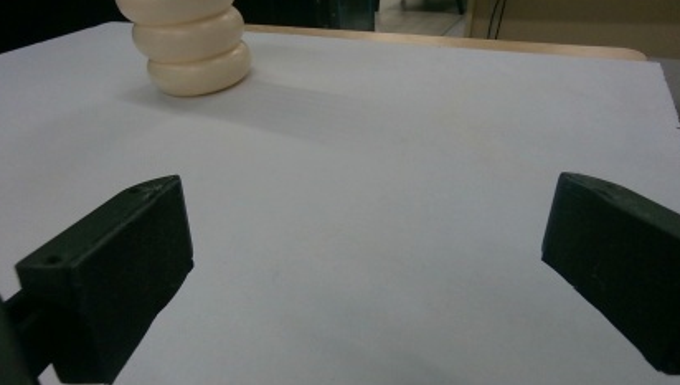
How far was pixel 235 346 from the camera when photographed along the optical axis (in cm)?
14.4

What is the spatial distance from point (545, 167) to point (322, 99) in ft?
0.606

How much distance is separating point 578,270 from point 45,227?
26.8 cm

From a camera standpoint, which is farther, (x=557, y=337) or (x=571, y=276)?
(x=557, y=337)

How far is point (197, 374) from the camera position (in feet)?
0.448

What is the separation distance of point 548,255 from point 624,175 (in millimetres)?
159

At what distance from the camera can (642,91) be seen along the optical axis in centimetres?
27.7

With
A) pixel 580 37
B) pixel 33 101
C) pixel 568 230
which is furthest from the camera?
pixel 580 37

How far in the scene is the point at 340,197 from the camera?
21.2 cm

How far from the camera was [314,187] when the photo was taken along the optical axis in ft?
0.728

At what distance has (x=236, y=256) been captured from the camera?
0.183m

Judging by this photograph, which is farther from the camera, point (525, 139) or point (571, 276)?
point (525, 139)

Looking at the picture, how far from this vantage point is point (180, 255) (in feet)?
0.275

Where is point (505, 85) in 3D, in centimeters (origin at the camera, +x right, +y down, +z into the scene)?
(14.3, -9.3, 30.8)

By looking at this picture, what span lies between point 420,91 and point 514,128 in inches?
3.57

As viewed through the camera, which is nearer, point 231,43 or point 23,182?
point 23,182

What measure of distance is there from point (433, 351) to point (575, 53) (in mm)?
414

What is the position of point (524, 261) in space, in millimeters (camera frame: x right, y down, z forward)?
(84, 32, 163)

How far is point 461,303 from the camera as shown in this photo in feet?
0.495

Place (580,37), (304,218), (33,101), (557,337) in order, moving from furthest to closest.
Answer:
(580,37) > (33,101) > (304,218) > (557,337)

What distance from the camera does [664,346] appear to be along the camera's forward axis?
0.065 metres

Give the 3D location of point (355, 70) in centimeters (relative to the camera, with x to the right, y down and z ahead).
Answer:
(1.6, -12.4, 36.5)

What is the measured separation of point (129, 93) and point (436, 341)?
1.252ft
